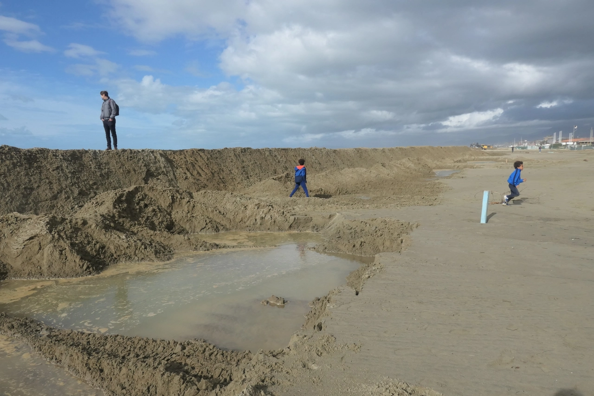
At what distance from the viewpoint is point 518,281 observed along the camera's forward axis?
198 inches

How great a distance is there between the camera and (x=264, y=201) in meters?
12.5

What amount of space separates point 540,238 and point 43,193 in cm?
1348

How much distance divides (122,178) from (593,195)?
55.5 ft

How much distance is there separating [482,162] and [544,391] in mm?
42529

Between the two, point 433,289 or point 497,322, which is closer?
point 497,322

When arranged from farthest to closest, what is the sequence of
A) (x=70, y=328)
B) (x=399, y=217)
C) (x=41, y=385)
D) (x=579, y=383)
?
(x=399, y=217) > (x=70, y=328) > (x=41, y=385) > (x=579, y=383)

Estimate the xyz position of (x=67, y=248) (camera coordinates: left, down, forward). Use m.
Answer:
(4.20, 0.93, 6.67)

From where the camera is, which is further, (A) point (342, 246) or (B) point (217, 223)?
(B) point (217, 223)

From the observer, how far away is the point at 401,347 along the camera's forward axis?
3.38 meters

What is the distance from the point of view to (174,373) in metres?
3.24

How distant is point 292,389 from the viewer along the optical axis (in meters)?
2.79

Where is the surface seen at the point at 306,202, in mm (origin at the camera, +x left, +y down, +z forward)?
(-319, 164, 12867)

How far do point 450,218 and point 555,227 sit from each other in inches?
89.0

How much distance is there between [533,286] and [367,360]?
2.98 m

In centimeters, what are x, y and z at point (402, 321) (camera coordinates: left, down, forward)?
(-113, 132, 391)

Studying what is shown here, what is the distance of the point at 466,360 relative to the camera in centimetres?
314

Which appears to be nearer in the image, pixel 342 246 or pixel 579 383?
pixel 579 383

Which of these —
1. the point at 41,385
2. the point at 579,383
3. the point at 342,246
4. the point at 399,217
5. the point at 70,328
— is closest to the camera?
the point at 579,383

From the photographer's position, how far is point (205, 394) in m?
2.95

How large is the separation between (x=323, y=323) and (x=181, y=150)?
16.7m

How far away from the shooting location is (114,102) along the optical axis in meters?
11.5

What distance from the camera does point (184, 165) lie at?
17922mm
